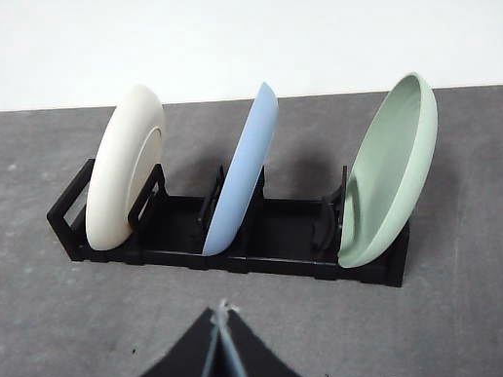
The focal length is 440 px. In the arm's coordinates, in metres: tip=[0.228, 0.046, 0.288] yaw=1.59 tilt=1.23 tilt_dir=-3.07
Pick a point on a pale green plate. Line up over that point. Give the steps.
Pale green plate: pixel (393, 161)
Spot straight below the gripper: below the picture
Gap right in the picture ≈ 0.155 m
Gap up in the picture ≈ 0.309 m
Picture right, in the arm's axes = (cos(yaw), sin(yaw)) = (cos(1.59), sin(1.59)) = (-0.019, 1.000)
Picture up, in the arm's axes = (-sin(yaw), cos(yaw)) = (-1.000, -0.019)
Move = gap right × picture right + gap up × picture up = 0.155 × (-0.019, 1.000) + 0.309 × (-1.000, -0.019) = (-0.312, 0.149) m
Goal = tip + move = (0.228, 0.046) + (-0.312, 0.149) = (-0.084, 0.195) m
Length of the move = √((-0.312)² + 0.149²) = 0.346 m
Already lined up (within 0.02 m)? 0.346 ≥ 0.02, so no
